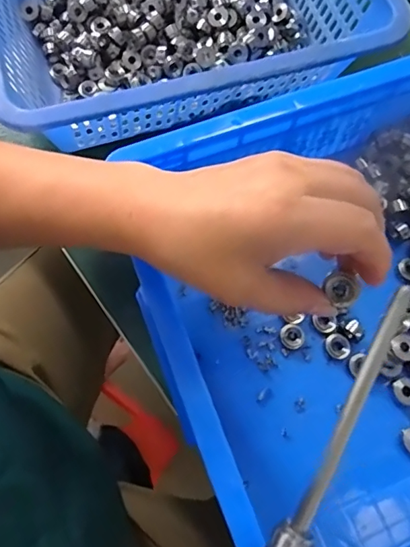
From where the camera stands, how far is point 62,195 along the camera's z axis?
262 mm

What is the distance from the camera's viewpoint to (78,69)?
46.8 cm

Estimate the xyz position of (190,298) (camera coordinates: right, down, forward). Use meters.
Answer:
(-0.014, 0.019, 0.427)

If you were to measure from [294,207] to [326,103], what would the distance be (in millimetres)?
198

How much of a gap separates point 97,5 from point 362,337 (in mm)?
403

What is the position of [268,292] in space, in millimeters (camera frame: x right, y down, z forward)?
(31, 8, 255)

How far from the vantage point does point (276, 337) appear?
42.2 centimetres

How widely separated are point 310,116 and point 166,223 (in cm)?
20.4

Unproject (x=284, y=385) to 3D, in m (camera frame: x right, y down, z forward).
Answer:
(0.061, 0.086, 0.411)

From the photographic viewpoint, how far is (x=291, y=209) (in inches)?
8.81

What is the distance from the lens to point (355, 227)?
0.23 meters

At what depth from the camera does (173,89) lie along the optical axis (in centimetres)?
36.3

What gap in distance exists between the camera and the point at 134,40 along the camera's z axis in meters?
0.46

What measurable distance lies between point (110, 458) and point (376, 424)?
14.74 inches

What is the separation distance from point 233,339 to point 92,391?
282 mm

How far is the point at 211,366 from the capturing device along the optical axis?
1.367 feet

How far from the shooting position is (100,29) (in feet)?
1.51
